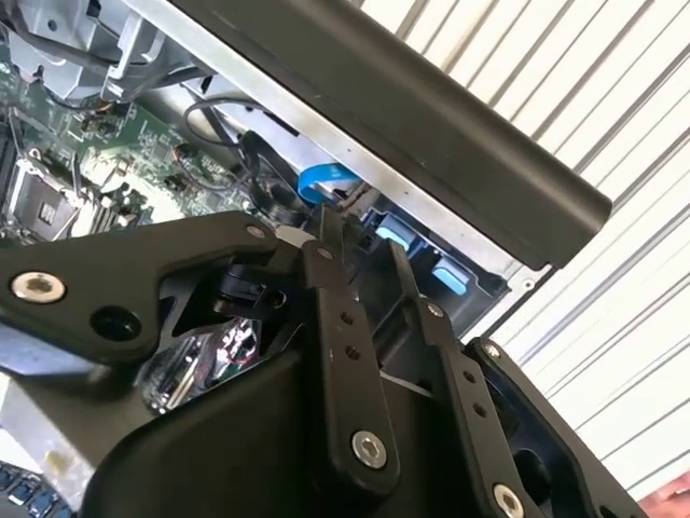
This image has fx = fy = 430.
Assess if the spot at pixel (609, 149) is at a larger distance from the camera than the spot at pixel (364, 209). Yes.
Does the camera see the spot at pixel (440, 363) at a greater distance than the spot at pixel (270, 122)? No.
Which is at less depth: the spot at pixel (224, 451) or the spot at pixel (508, 382)? The spot at pixel (224, 451) is nearer.
camera to the spot at pixel (645, 476) distance pls
[centimetres] Its depth is about 38.1 cm.
Measure the straight-line distance from the spot at pixel (645, 476) to the spot at pixel (270, 122). [centimetres] That's roughly 43.9 cm.
